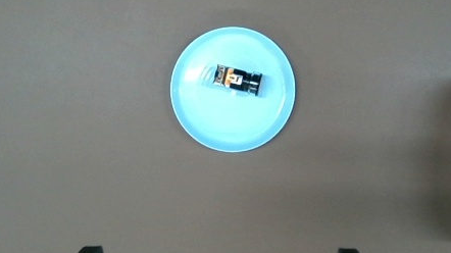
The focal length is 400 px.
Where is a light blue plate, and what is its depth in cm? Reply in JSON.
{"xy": [229, 120], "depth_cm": 60.3}
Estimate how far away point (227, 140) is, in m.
0.60
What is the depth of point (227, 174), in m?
0.61
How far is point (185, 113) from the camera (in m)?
0.59
